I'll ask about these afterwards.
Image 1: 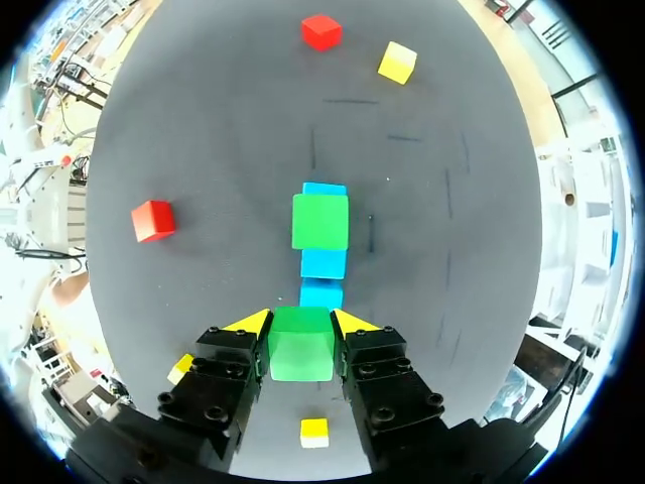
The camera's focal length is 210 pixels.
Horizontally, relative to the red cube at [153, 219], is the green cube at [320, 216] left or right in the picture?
Right
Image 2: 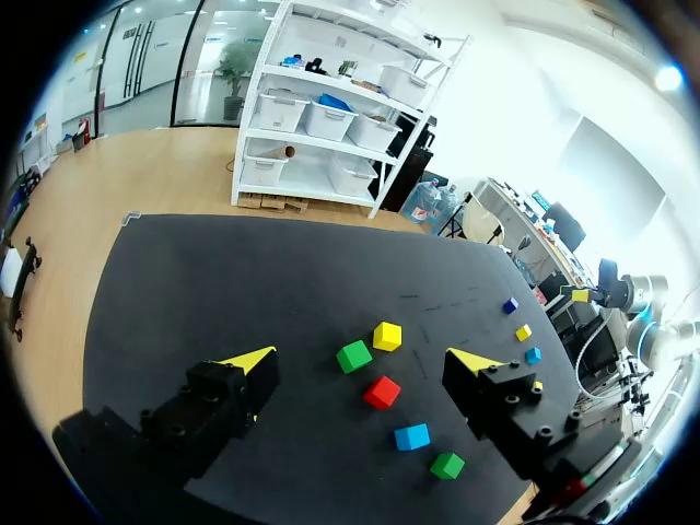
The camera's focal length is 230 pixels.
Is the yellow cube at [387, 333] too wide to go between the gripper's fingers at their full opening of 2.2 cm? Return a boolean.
True
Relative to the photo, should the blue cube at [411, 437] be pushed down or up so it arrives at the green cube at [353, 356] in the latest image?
Up
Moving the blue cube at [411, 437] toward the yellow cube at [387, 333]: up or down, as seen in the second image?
Up
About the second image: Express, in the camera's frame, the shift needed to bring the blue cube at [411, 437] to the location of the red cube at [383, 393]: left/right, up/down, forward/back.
Left by 3.4 cm, up by 5.3 cm, forward by 3.1 cm
